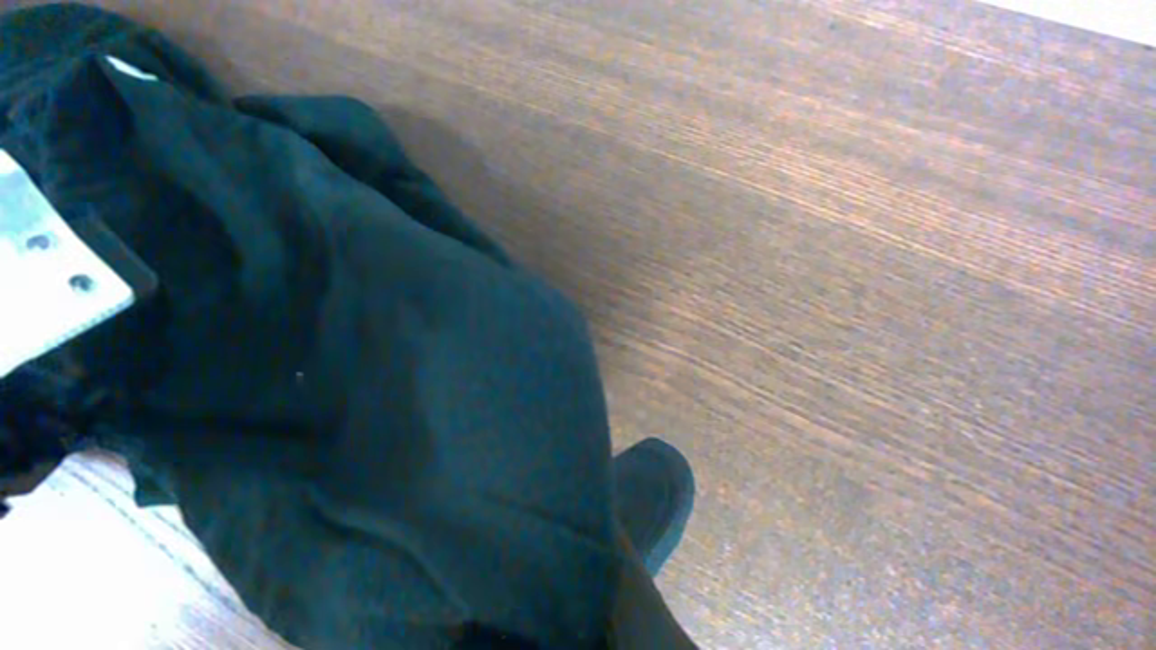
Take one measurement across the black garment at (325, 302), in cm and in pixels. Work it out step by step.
Real size ≈ 19.4 cm
Opposite edges: (137, 496), (436, 189)
Apparent size = √((436 − 137)² + (496 − 189)²) = 429 px
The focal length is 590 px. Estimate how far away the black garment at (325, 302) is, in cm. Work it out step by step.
Distance from the camera = focal length × real size / apparent size = 590 × 19.4 / 429 = 26.7 cm
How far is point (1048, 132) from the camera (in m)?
0.271
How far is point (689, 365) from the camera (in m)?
0.256
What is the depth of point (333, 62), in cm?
33.3
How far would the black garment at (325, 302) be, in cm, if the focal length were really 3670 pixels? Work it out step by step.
Distance from the camera = focal length × real size / apparent size = 3670 × 19.4 / 429 = 166.0 cm
